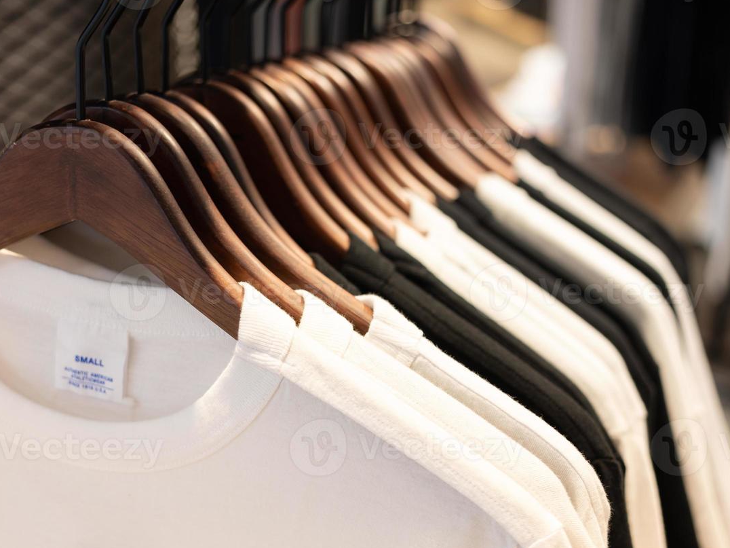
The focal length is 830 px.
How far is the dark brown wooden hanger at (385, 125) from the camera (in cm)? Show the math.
Endpoints: (319, 55), (453, 198)
Real span ≈ 20.8 cm
Span in the image = √((453 − 319)² + (198 − 55)²) = 196 px
Distance from the camera = focal length × real span / span in the image = 830 × 20.8 / 196 = 88.1 cm
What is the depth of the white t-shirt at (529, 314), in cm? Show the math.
Endpoints: (409, 207), (647, 432)
Real span ≈ 28.0 cm
Span in the image = √((647 − 409)² + (432 − 207)²) = 328 px
Distance from the camera = focal length × real span / span in the image = 830 × 28.0 / 328 = 70.9 cm
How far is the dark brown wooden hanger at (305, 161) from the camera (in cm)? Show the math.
Endpoints: (242, 71), (351, 250)
Real span ≈ 18.7 cm
Span in the image = √((351 − 242)² + (250 − 71)²) = 210 px
Distance from the camera = focal length × real span / span in the image = 830 × 18.7 / 210 = 73.9 cm
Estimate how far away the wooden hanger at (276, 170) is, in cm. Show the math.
Endpoints: (209, 82), (336, 257)
Real span ≈ 18.5 cm
Span in the image = √((336 − 209)² + (257 − 82)²) = 216 px
Distance from the camera = focal length × real span / span in the image = 830 × 18.5 / 216 = 71.1 cm
